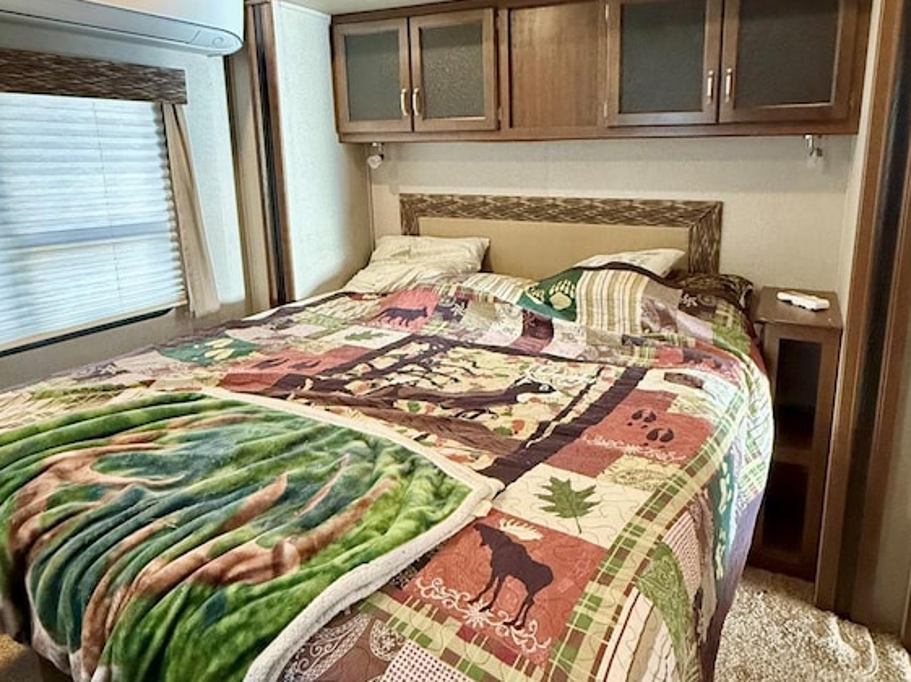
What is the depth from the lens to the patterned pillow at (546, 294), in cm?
259.6
